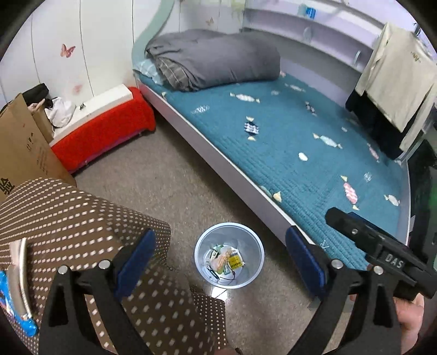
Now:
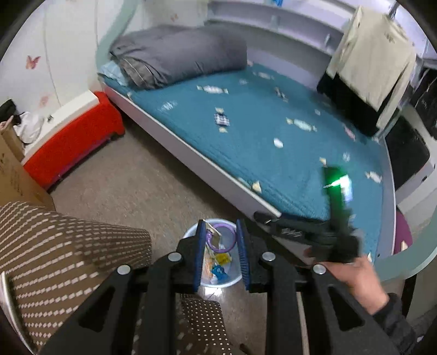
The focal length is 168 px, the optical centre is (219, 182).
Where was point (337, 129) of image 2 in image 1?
[361, 148]
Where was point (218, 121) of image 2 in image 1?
[247, 129]
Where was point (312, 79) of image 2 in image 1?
[341, 95]
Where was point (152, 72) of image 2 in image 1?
[187, 75]
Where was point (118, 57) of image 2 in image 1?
[154, 56]
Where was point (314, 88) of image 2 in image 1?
[342, 104]
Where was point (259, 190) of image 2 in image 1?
[279, 200]
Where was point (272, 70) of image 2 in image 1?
[303, 82]
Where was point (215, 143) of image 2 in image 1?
[243, 150]
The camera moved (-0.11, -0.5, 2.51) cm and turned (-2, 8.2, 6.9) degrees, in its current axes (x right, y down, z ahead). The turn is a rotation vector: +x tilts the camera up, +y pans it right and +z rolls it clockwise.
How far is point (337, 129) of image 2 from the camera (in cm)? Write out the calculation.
Match in image 1: (361, 148)
Lens distortion: too large to triangulate
Estimated depth ≈ 79.9 cm
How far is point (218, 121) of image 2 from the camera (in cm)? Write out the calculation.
Match in image 1: (247, 129)
Lens distortion: small
With the camera's turn undone = (247, 129) rotated by (2, -8.2, -6.9) degrees = (216, 122)
Shift in x = 216 − 218 = -2 px, too small to triangulate
Estimated depth ≈ 64.9 cm
